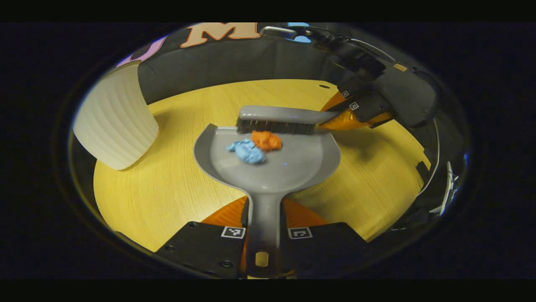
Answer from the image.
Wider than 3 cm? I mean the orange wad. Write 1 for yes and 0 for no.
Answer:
1
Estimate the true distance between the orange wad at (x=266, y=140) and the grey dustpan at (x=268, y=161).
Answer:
3.5 cm.
